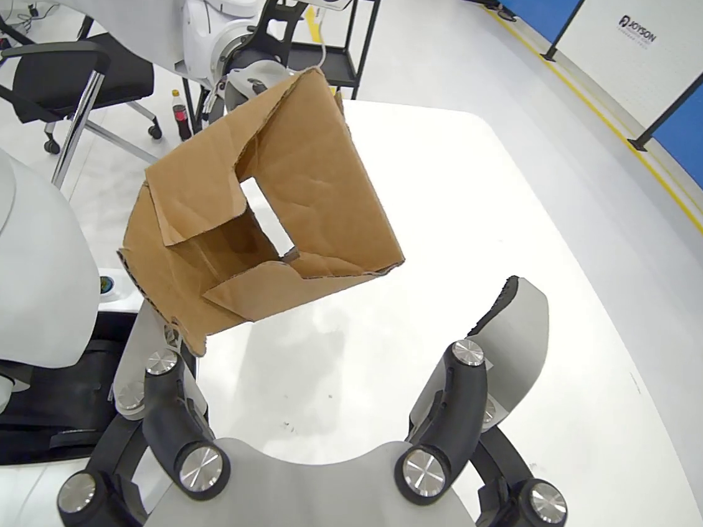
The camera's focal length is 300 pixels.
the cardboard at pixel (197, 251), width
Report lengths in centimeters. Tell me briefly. The span of the cardboard at pixel (197, 251) from edge to edge is 9.1cm.
